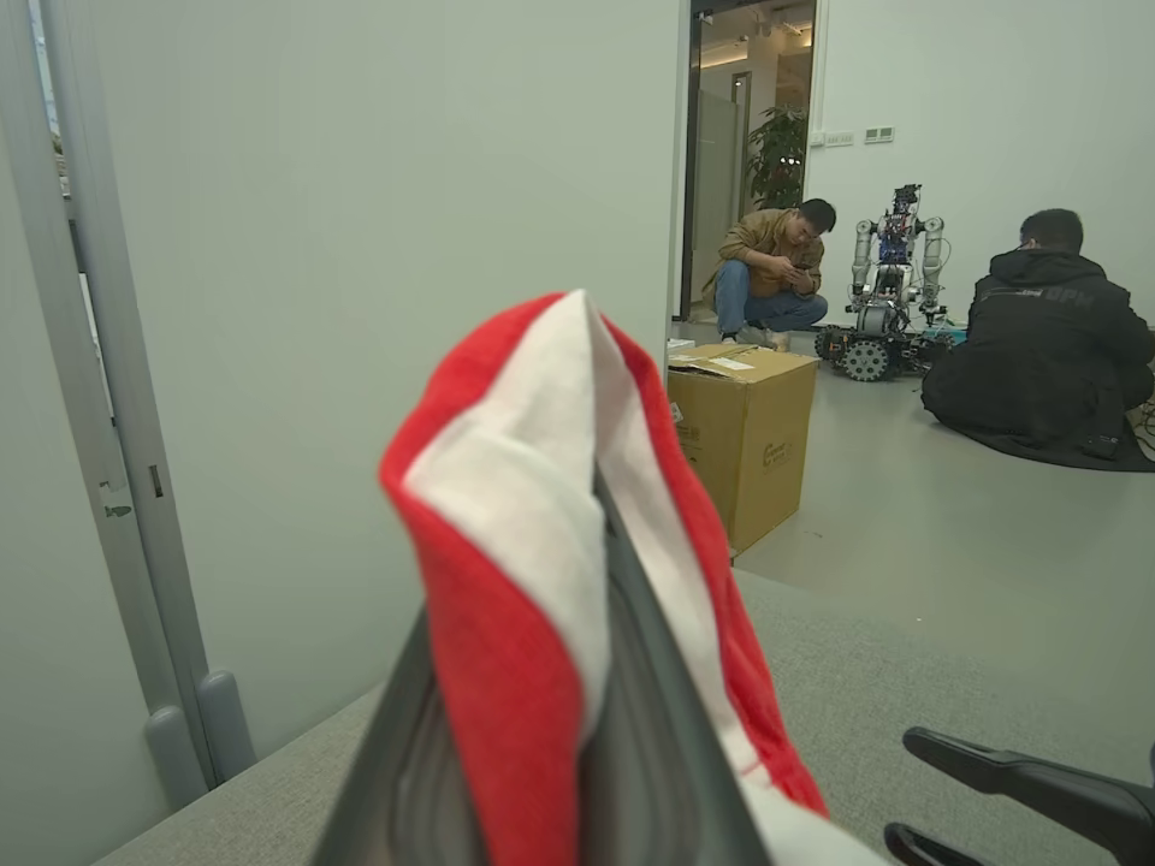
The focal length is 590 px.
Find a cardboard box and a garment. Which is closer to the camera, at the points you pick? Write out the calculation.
Cardboard box: pixel (739, 386), depth ≈ 111.6 cm
Garment: pixel (1037, 386), depth ≈ 165.2 cm
Comparison: 111.6 < 165.2
Closer to the camera: cardboard box
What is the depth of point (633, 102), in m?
0.906
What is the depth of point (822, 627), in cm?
49.9
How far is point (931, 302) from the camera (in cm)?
249.0
